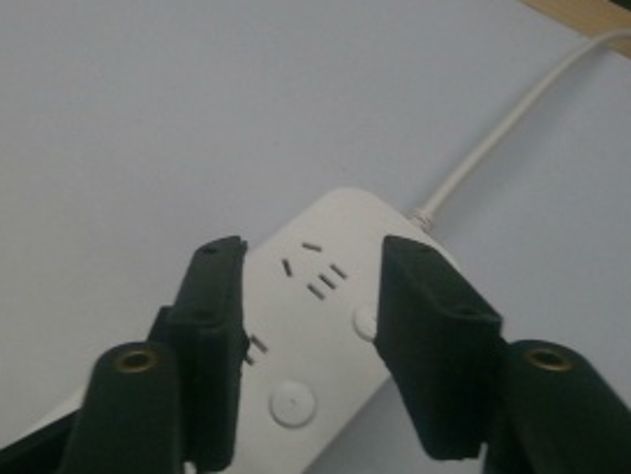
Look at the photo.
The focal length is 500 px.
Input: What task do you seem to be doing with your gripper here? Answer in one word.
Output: Grasping
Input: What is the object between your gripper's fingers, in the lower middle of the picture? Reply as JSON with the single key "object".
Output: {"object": "power strip"}
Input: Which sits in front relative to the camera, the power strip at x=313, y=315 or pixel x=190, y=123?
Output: the power strip at x=313, y=315
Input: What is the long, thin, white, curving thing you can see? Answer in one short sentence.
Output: It is an electrical cord.
